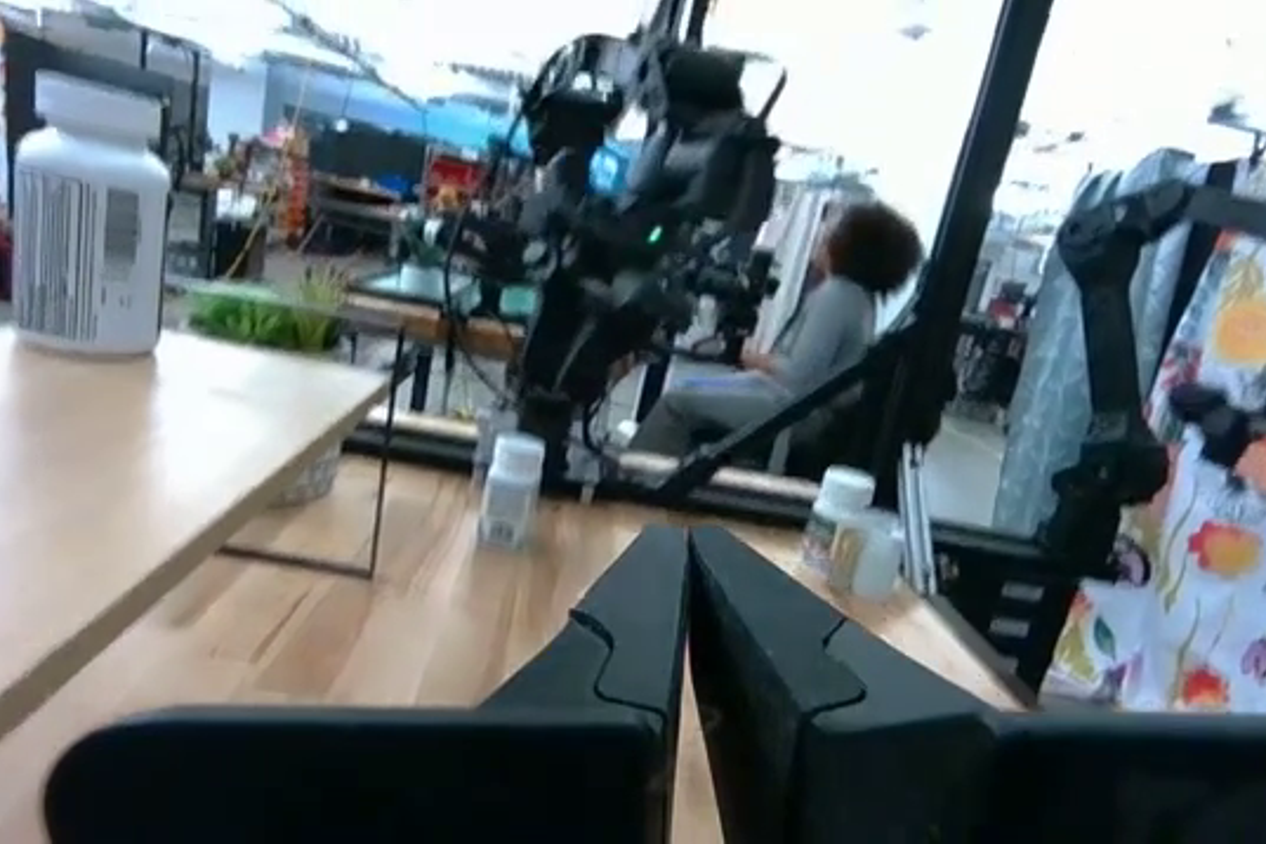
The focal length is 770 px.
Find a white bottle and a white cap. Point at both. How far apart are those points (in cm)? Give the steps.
White bottle: at (90, 175), depth ~ 36.2 cm
White cap: at (74, 100), depth ~ 36.1 cm
Difference across the image ~ 3.6 cm
Depth difference = 36.2 - 36.1 = 0.1 cm
Distance = sqrt(difference across the image**2 + depth difference**2) = sqrt(3.6**2 + 0.1**2) = 3.6 cm
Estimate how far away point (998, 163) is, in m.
0.715
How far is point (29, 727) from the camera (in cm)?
34.1
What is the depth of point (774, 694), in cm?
6.6
